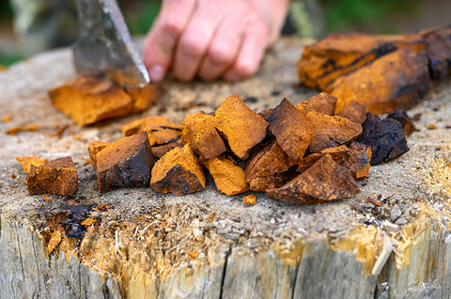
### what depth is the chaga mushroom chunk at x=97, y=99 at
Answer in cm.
Approx. 46.0 centimetres

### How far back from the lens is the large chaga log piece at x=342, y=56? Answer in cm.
Approx. 46.5 centimetres

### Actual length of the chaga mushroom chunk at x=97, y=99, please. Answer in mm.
Approx. 81 millimetres

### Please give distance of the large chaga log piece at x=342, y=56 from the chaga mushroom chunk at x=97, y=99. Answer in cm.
Approx. 19.4 centimetres

